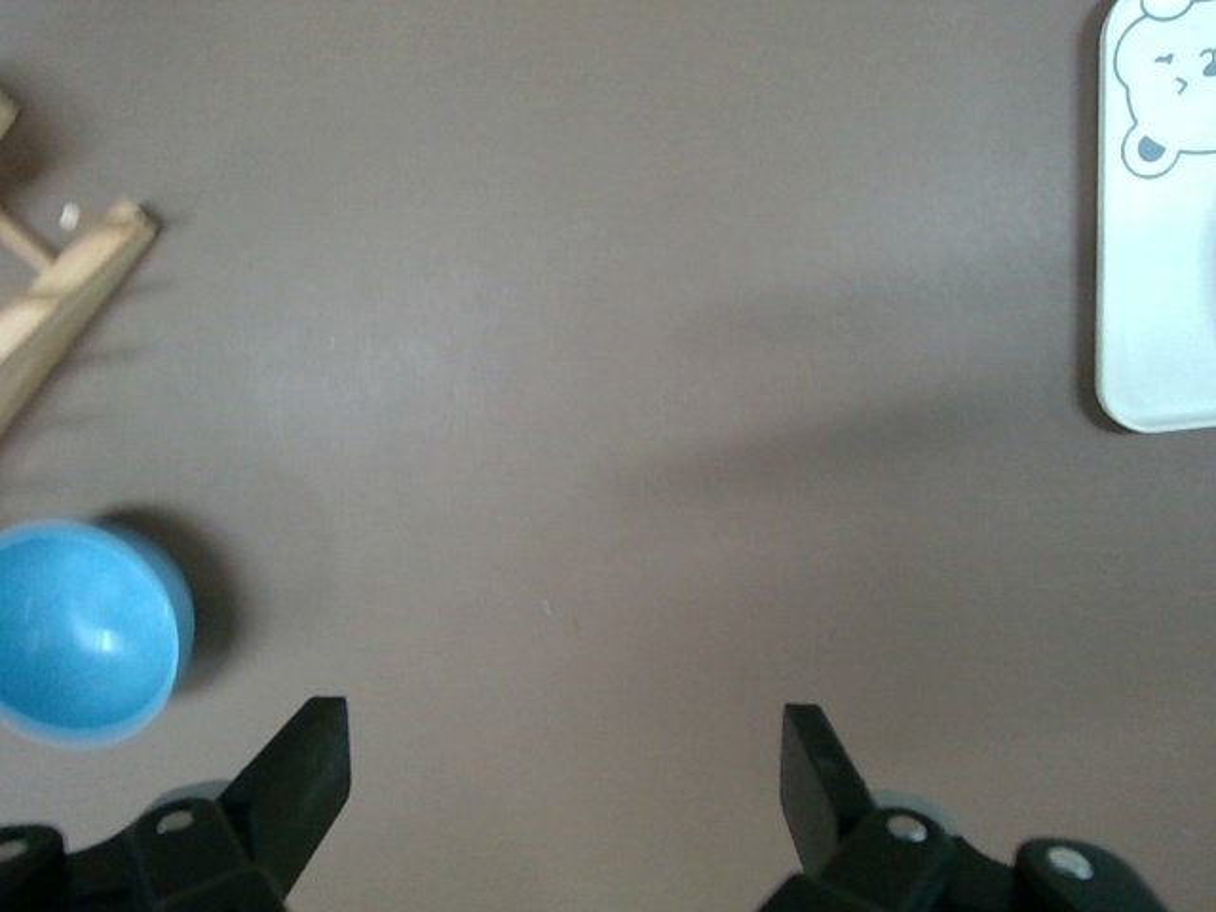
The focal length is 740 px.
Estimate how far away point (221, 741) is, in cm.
50.0
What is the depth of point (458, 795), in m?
0.51
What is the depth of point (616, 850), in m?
0.51
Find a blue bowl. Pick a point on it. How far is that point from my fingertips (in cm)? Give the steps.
Where the fingertips would meet: at (567, 742), depth ≈ 16.4 cm
Blue bowl: at (78, 637), depth ≈ 47.1 cm
Ahead = object depth - fingertip depth = 47.1 - 16.4 = 30.7 cm
Right of the fingertips ≈ -33.5 cm
Down from the fingertips ≈ 4.9 cm
Total distance = √(ahead² + right² + down²) = √(30.7² + (-33.5)² + 4.9²) = 45.7 cm
